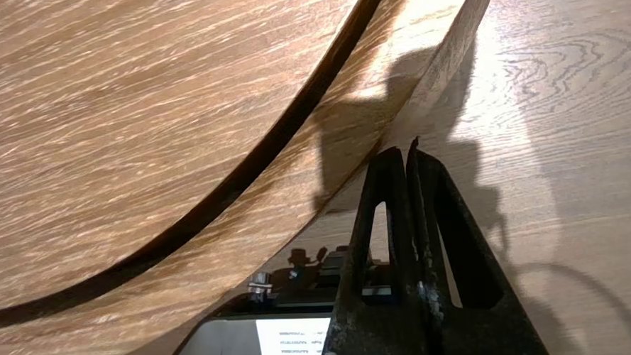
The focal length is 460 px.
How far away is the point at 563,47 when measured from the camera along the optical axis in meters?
0.562

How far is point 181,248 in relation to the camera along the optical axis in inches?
4.36

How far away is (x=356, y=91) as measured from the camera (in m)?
0.091

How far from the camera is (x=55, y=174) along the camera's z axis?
0.121 metres

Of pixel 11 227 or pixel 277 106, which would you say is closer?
pixel 277 106

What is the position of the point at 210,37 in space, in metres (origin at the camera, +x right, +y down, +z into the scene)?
(-0.021, -0.029, 0.095)

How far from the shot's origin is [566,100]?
0.567m

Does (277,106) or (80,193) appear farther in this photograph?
(80,193)

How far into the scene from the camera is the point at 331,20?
0.089m

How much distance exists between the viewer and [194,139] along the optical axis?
0.103m

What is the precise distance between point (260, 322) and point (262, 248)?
0.449 metres

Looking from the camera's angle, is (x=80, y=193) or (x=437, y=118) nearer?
(x=80, y=193)

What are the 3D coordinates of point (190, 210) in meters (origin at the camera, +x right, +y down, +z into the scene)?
(-0.028, 0.008, 0.107)

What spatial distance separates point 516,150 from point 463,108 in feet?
0.297

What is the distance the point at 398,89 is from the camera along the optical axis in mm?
88

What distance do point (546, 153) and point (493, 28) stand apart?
18.2 cm

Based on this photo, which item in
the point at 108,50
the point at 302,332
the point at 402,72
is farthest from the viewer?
the point at 302,332

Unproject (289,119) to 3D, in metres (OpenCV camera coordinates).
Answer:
(-0.005, -0.012, 0.096)

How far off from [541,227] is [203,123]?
23.58 inches

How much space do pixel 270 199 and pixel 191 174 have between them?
20 millimetres

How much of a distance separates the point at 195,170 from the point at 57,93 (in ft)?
0.139

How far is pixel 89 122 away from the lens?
0.373 ft

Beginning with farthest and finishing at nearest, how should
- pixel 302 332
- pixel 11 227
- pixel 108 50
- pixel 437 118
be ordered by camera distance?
1. pixel 437 118
2. pixel 302 332
3. pixel 11 227
4. pixel 108 50
